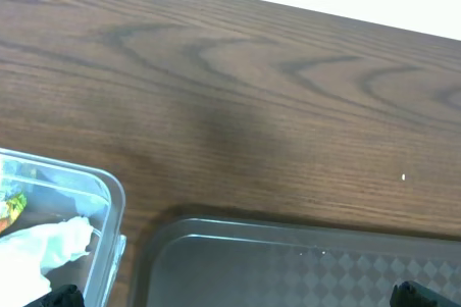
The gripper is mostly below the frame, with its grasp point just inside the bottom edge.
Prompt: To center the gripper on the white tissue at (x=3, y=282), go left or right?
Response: Left

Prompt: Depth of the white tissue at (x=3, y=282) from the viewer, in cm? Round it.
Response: 23 cm

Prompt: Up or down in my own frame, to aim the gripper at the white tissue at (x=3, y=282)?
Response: Down

